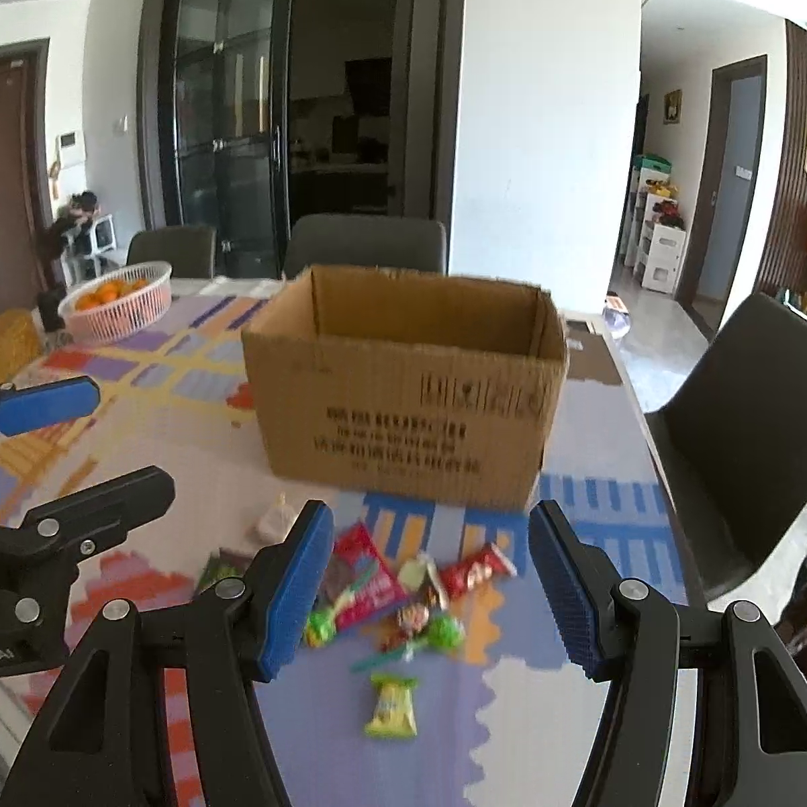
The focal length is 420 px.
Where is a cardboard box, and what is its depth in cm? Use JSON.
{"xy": [389, 381], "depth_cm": 27.7}
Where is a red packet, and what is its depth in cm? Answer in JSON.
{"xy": [382, 593], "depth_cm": 26.1}
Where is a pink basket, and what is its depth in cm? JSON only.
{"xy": [117, 320], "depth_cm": 56.5}
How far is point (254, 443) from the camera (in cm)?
40.0
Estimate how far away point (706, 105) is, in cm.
217.2
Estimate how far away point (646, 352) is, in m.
2.252
